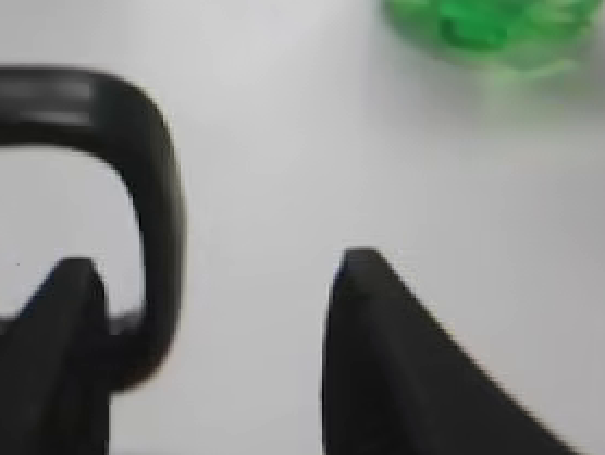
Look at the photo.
Question: Estimate depth: the surface at (59,38). (in millimetres)
Answer: Approx. 267 millimeters.

Question: Please tell me the depth of the surface at (438,288) as seen from the camera. (in millimetres)
Answer: Approx. 211 millimeters.

Question: What's the camera depth reading for the surface at (90,231) (millimetres)?
Answer: Approx. 218 millimeters.

Question: closer to camera: the surface at (157,266) or the surface at (79,371)?
Answer: The surface at (79,371).

Question: Is the camera more than 600 millimeters away from the surface at (379,125)? Reply YES or NO.
Answer: NO.

Question: Where along the depth axis is the surface at (292,434), counting from the camera (millimetres)?
Answer: Approx. 184 millimeters.

